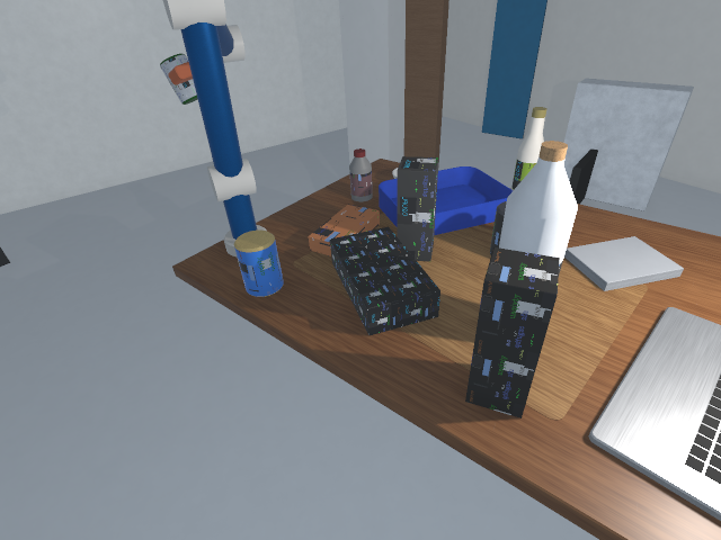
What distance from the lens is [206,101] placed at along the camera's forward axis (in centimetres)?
71.1

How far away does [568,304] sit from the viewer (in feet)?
2.396

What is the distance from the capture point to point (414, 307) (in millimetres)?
687

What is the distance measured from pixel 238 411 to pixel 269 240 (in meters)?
0.945

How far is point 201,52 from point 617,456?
817mm

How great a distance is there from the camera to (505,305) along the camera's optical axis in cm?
46.0

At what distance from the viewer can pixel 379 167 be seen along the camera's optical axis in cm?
130.3

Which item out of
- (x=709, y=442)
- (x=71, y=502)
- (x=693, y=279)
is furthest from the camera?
(x=71, y=502)

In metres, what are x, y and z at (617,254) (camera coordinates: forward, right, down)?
(0.811, 0.506, -0.030)

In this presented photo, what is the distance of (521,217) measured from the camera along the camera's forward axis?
1.748ft

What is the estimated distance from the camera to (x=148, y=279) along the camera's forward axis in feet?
7.085

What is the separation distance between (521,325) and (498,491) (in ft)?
3.136

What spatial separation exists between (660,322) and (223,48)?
3.159ft

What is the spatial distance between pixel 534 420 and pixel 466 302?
0.249 meters

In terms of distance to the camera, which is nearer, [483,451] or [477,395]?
[483,451]

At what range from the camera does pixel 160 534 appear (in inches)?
45.07

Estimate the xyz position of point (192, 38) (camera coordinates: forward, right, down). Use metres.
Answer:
(0.643, -0.262, -0.360)

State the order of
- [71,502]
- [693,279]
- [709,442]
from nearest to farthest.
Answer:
1. [709,442]
2. [693,279]
3. [71,502]

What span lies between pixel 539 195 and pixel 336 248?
0.401 m

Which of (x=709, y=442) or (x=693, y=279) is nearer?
(x=709, y=442)

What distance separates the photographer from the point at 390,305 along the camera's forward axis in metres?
0.667

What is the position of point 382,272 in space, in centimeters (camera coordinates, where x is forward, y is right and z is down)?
(73.3, 3.9, 0.5)

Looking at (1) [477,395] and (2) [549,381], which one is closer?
(1) [477,395]
